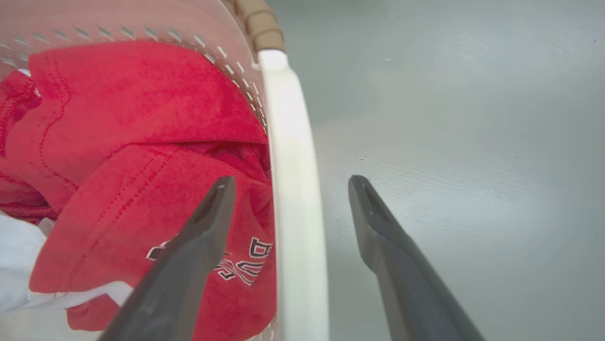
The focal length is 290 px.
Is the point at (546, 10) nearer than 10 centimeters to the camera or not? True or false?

false

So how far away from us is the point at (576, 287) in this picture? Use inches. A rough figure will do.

8 inches

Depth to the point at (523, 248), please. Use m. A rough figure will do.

0.21 meters

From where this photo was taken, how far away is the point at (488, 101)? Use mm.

228 millimeters

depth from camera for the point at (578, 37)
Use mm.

229 millimeters

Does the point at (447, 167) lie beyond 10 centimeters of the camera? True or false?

true

